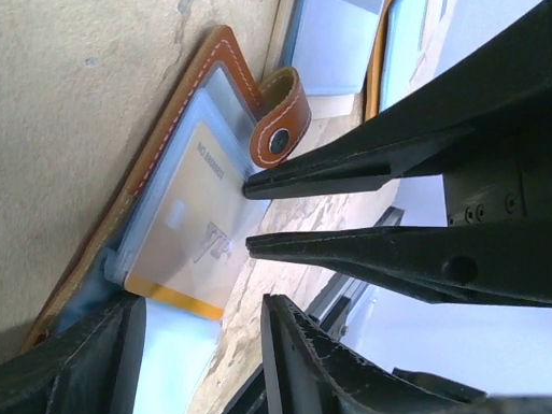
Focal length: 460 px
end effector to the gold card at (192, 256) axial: 0.8 inches.
